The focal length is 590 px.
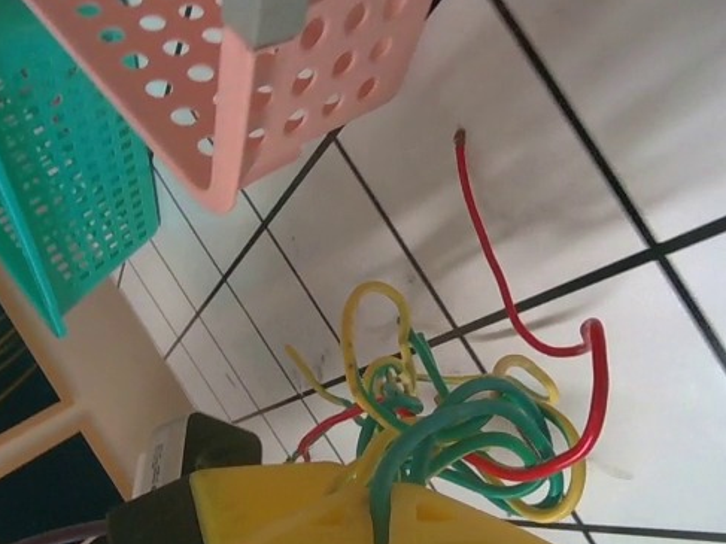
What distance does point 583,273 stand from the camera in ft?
0.619

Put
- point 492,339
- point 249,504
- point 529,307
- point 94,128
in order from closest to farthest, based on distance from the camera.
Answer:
point 249,504, point 529,307, point 492,339, point 94,128

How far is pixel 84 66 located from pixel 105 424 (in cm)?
61.1

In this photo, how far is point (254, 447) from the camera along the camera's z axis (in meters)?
0.247

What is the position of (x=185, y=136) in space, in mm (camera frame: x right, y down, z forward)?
(-55, -42, 185)

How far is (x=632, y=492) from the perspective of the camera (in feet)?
0.703

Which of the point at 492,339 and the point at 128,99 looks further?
the point at 492,339

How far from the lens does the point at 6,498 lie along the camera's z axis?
64.5 cm

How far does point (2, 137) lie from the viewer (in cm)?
30.2

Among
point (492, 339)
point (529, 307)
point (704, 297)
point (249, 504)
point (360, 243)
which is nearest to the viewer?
point (249, 504)

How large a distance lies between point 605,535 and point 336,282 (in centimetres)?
17.1

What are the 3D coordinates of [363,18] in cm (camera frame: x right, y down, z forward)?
(0.0, -6.7, 16.0)

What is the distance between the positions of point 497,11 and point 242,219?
22.0 centimetres

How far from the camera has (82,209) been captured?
0.382 metres

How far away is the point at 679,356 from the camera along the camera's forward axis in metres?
0.176

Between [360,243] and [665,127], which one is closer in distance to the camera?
[665,127]

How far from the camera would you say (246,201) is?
343 millimetres

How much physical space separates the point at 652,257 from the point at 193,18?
176 millimetres

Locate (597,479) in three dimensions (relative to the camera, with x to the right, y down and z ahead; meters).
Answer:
(0.092, 0.082, 0.226)

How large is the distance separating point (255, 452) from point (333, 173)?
0.126 metres

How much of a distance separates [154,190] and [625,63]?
0.366 m

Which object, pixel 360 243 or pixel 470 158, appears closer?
pixel 470 158

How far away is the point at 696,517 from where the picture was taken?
0.647 feet
